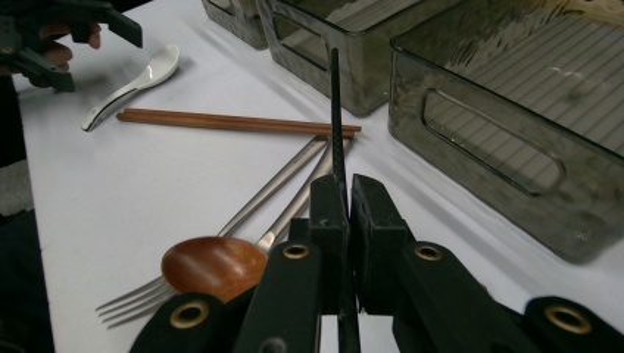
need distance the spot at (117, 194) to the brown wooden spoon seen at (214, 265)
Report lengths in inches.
The distance is about 5.5 in.

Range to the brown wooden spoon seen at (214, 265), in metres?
I'd say 0.187 m.

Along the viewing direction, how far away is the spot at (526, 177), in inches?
Close to 8.2 in.

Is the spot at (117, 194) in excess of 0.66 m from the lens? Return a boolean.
False

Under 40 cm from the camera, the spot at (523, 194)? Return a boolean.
True

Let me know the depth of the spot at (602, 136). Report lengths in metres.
Its depth is about 0.219 m.

